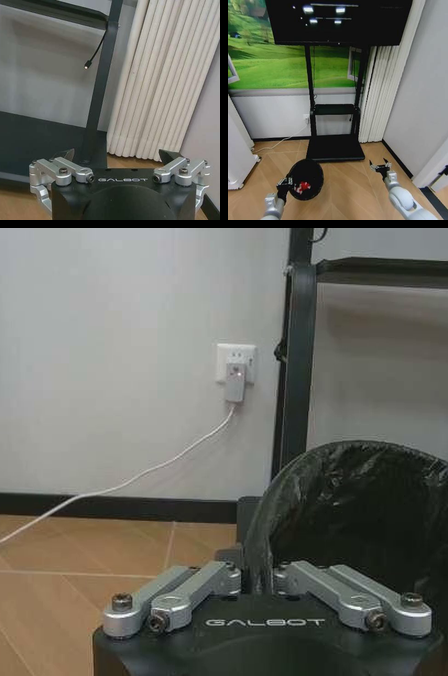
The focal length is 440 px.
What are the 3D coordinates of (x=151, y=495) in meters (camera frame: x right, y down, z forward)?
(-0.178, 0.106, 1.065)

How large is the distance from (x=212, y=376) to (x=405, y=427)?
1.521 feet

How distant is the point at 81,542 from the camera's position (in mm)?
972

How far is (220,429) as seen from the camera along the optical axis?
1.007 meters

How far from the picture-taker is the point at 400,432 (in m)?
1.011

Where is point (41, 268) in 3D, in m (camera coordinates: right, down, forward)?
(-0.376, -0.379, 0.898)

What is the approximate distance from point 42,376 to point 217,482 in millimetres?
465

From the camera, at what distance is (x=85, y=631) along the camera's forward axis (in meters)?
0.708

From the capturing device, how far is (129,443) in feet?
3.349

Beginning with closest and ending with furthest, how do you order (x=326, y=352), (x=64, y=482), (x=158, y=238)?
(x=158, y=238) < (x=326, y=352) < (x=64, y=482)

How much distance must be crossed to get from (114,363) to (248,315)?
309 mm

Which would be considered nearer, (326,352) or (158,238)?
(158,238)

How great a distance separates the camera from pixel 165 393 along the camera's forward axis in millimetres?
981

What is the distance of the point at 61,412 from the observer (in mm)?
998

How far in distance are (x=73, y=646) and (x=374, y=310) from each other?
33.87 inches

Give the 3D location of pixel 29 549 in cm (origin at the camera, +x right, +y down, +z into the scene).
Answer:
(-41.8, 21.2, 93.4)

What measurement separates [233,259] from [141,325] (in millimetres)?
236

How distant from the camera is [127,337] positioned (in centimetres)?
94.2

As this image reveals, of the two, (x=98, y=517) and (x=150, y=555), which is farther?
(x=98, y=517)

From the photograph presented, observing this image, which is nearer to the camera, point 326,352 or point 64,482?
point 326,352

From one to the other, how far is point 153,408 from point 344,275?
1.636ft

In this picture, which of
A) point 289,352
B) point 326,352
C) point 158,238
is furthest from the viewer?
point 326,352

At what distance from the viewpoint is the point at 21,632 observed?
2.303 feet
